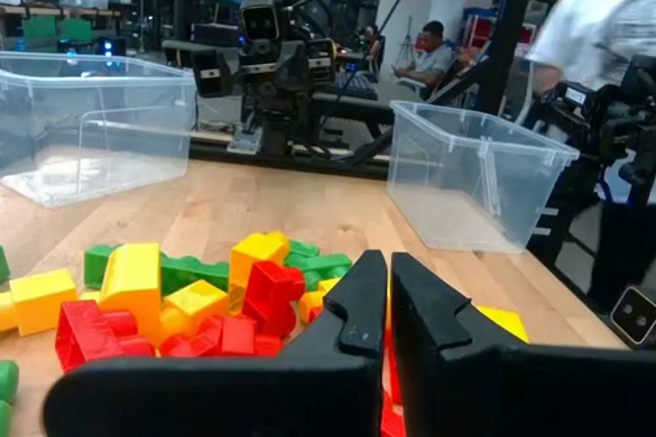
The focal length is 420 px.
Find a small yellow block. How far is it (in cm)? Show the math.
Position in the image: (132, 273)
Edges: (101, 291), (159, 291)
Apparent span = 159 - 101 = 58 px
Actual span ≈ 3.9 cm
Depth = focal length · actual span / apparent span = 420 · 3.9 / 58 = 28.2 cm
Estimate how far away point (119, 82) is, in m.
0.503
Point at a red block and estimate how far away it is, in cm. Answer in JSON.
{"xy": [97, 334], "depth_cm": 24.2}
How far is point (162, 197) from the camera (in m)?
0.574
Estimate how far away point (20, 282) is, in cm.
31.7
